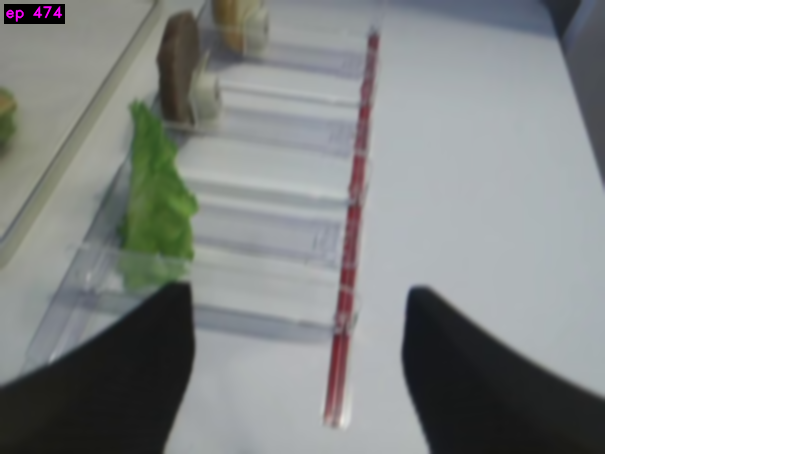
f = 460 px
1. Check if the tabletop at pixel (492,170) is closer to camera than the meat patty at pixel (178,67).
no
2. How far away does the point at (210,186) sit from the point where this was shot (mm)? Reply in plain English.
The camera is separated from the point at (210,186) by 364mm.
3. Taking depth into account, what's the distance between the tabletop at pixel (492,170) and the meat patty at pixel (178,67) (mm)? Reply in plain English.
Measured point to point, the tabletop at pixel (492,170) and the meat patty at pixel (178,67) are 263mm apart.
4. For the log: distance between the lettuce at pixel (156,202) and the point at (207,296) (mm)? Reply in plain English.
The 3D distance between the lettuce at pixel (156,202) and the point at (207,296) comes to 77mm.
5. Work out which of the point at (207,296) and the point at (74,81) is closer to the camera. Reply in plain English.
Of the point at (207,296) and the point at (74,81), the lower depth value goes to the point at (207,296).
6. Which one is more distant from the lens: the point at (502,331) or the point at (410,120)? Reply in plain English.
Checking the point at (502,331) against the point at (410,120), the farther from the camera turns out to be the point at (410,120).
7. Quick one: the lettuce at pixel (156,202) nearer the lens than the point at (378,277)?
yes
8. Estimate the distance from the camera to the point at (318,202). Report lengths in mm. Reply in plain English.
The distance between the lens and the point at (318,202) is 360mm.
